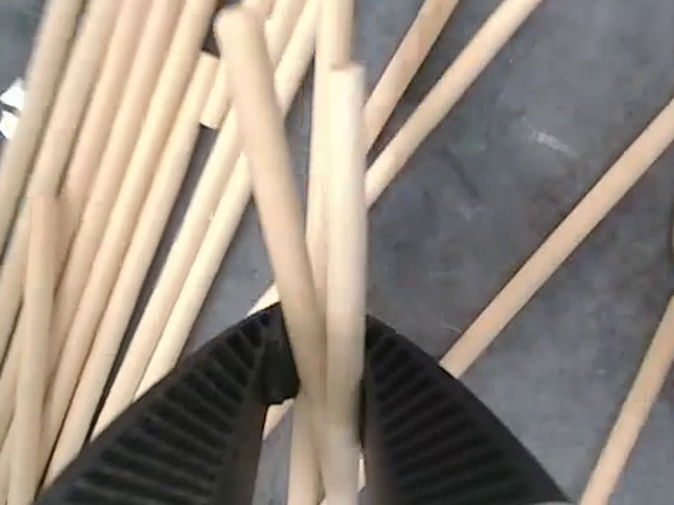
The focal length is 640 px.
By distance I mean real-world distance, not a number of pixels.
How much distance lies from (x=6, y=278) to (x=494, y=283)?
113 mm

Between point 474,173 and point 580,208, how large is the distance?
25 mm

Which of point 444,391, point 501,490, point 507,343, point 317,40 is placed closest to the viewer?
point 501,490

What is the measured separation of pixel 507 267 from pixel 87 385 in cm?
10.3

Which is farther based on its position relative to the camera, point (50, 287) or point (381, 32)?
point (50, 287)

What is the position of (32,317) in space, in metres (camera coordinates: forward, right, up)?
(0.155, -0.071, -0.015)

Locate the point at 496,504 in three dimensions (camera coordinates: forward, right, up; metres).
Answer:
(0.083, 0.020, -0.032)

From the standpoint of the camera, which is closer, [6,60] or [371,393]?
[371,393]

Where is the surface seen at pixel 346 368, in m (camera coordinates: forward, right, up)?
(0.116, 0.002, -0.021)

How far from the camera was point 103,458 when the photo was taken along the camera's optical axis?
9.0 cm

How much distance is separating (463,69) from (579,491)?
10.9cm

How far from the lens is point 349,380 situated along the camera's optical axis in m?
0.12

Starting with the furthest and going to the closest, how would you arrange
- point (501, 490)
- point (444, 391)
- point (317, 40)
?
point (317, 40)
point (444, 391)
point (501, 490)

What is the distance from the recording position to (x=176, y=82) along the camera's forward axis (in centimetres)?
13.7

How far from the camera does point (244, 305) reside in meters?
0.15

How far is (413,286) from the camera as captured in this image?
0.492 ft

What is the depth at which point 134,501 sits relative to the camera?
0.08 metres

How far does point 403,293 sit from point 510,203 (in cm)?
3.2

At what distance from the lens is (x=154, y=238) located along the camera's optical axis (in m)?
0.15

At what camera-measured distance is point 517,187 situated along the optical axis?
0.466ft

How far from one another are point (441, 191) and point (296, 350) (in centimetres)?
5.0

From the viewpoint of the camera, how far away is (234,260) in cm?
15.0

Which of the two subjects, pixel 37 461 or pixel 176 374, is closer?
pixel 176 374
